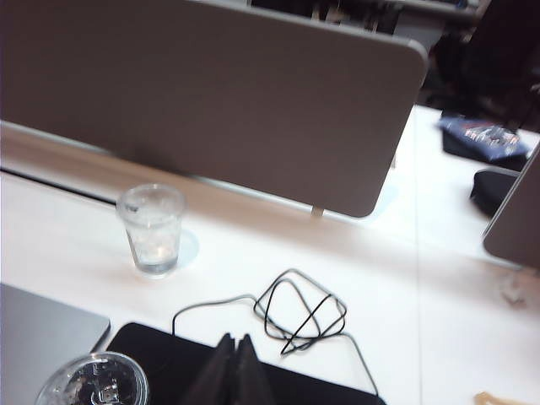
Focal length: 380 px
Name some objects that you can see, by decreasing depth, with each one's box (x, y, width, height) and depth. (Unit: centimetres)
- blue plastic package: [437, 117, 92, 45], 105.4 cm
- silver laptop: [483, 145, 57, 124], 67.5 cm
- gray desk divider panel: [1, 0, 425, 217], 64.9 cm
- black cable: [171, 269, 210, 136], 54.5 cm
- clear plastic cup: [116, 184, 70, 94], 53.9 cm
- black mat: [108, 323, 269, 82], 49.2 cm
- silver laptop: [0, 284, 110, 121], 48.2 cm
- clear plastic cup: [35, 352, 114, 53], 36.3 cm

